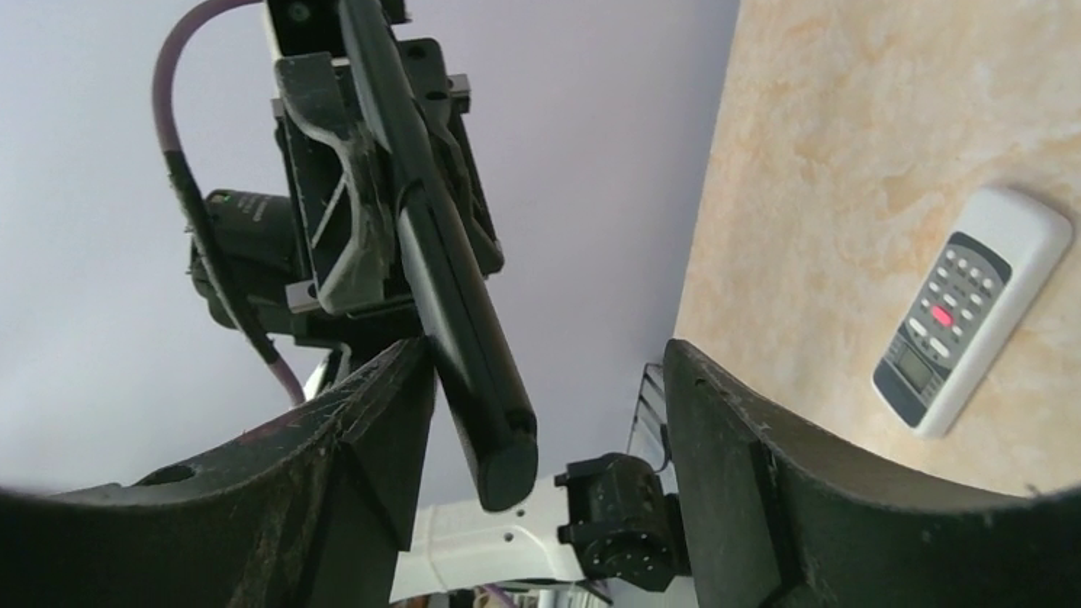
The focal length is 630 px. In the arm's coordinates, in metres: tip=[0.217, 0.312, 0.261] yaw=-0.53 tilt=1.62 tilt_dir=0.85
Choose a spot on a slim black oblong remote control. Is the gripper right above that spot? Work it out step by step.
Slim black oblong remote control: pixel (447, 289)
Where the gripper would land: right of the image
Gap right in the image ≈ 0.018 m, after correcting for the viewing angle (in raw pixels, the point is left of the landing spot)
Gap up in the image ≈ -0.005 m
Image right, in the arm's axes = (cos(yaw), sin(yaw)) = (cos(-0.53), sin(-0.53)) = (0.863, -0.506)
Image up, in the arm's axes = (-sin(yaw), cos(yaw)) = (0.506, 0.863)
Move = gap right × image right + gap up × image up = 0.018 × (0.863, -0.506) + (-0.005) × (0.506, 0.863) = (0.013, -0.013) m
Target = tip + move = (0.217, 0.312) + (0.013, -0.013) = (0.230, 0.299) m
Length of the move = √(0.013² + (-0.013)²) = 0.018 m
Lined up (within 0.02 m)? 0.018 < 0.02, so yes
